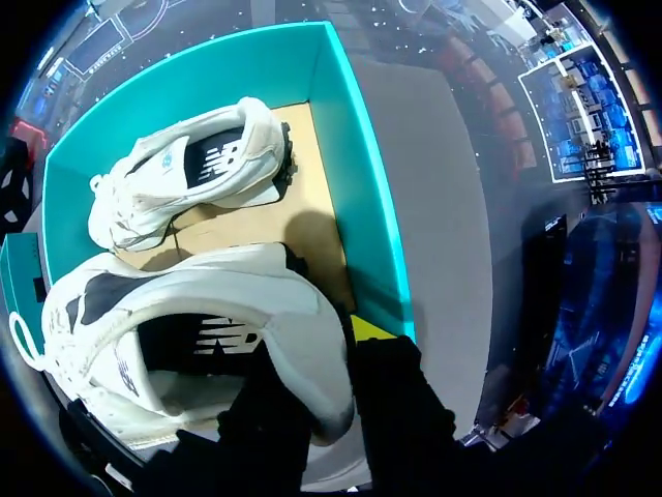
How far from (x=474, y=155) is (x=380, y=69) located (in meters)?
0.231

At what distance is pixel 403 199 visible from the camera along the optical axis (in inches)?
11.76

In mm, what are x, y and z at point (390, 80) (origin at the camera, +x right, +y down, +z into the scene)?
(91, -264, 289)

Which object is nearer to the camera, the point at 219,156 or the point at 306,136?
the point at 219,156

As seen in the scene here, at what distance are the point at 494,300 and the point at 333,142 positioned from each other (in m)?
0.435

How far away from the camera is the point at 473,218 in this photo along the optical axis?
1.082 feet

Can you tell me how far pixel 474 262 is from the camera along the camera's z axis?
0.333 metres

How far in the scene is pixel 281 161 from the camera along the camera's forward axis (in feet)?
0.634

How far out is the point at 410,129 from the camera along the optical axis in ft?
0.979

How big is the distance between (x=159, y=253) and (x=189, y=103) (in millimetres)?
192

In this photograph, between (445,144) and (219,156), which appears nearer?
(219,156)

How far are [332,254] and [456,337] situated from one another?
287mm

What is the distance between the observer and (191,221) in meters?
0.232

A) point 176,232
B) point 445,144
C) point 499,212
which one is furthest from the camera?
point 499,212

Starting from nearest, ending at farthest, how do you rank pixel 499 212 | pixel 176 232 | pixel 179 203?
pixel 179 203 → pixel 176 232 → pixel 499 212

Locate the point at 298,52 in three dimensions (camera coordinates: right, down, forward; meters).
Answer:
(-0.036, -0.178, 0.152)

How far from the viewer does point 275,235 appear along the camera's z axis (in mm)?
255

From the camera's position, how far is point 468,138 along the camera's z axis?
32.7cm

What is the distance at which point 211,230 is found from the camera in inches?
9.38

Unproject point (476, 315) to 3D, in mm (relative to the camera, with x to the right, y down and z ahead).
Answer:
(271, 149, 342)

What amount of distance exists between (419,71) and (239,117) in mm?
349

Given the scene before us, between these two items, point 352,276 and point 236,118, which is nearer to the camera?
point 236,118

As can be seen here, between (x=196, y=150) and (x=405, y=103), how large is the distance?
1.024 ft
